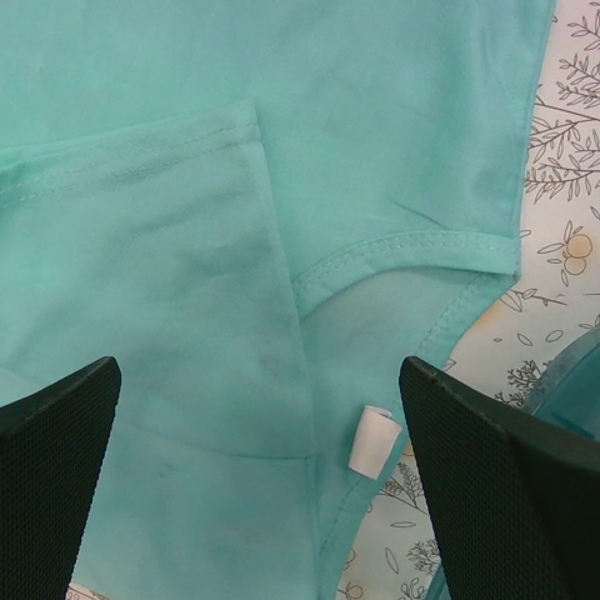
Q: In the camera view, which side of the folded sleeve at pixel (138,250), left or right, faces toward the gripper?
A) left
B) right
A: B
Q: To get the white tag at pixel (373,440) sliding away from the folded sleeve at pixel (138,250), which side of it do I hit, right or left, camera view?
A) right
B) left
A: B
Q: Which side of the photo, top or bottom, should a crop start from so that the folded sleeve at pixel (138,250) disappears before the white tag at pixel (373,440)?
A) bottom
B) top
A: B
